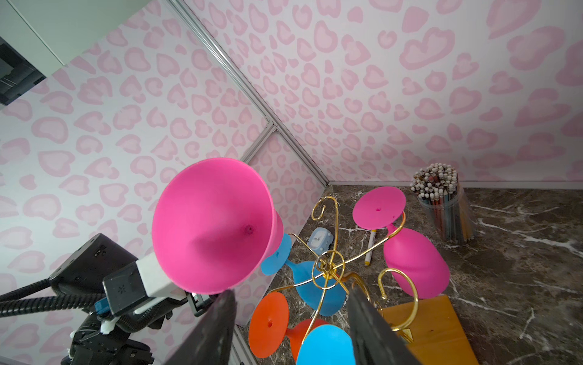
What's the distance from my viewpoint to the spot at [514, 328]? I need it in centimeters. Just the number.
35.8
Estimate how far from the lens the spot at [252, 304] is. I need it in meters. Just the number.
0.886
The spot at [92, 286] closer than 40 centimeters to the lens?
yes
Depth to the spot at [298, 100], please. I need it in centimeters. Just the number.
75.8
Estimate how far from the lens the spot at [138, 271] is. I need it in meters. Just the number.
0.163
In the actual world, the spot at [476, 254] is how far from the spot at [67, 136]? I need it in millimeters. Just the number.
1110
